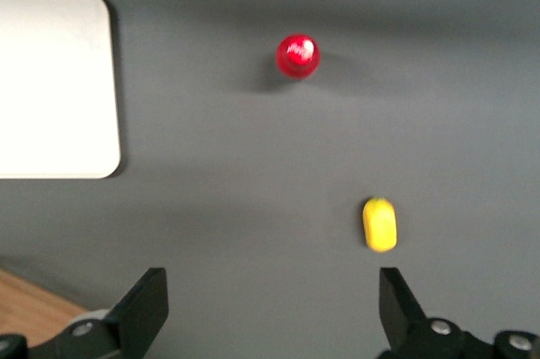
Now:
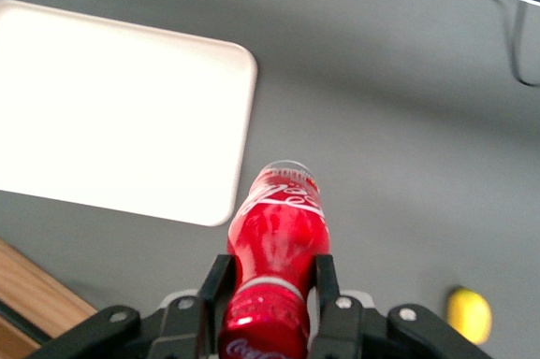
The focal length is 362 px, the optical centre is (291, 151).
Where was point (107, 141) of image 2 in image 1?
out of view
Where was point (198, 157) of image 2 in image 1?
[78, 113]
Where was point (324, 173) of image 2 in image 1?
[205, 106]
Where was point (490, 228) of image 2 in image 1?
[390, 132]
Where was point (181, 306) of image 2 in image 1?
on the gripper
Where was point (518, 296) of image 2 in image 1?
[434, 198]
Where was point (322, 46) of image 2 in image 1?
out of view
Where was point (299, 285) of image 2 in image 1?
moved
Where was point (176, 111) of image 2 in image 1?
[44, 71]
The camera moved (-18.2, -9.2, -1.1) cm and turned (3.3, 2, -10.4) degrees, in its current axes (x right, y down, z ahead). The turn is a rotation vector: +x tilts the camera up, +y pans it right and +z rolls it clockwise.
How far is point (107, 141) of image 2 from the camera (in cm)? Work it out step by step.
Same point in image 1: out of view, so can't triangulate
Depth by eye ≈ 51.8 cm
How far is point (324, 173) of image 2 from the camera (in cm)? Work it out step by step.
Same point in image 1: (205, 106)
Lens distortion: small
Corrected for the turn = (205, 106) rotated by (-3.3, -2, 10.4) degrees = (200, 111)
Shift in x = 200 - 324 = -124 px
Pixels from centre = 200 - 291 = -91 px
Depth = (focal length × move right - pixels from centre × move ahead) / shift = (362 × (-18.2) - (-91) × (-1.1)) / (-124) = (-6588.4 - 100.1) / (-124) = -6688.5 / (-124) = 53.9 cm
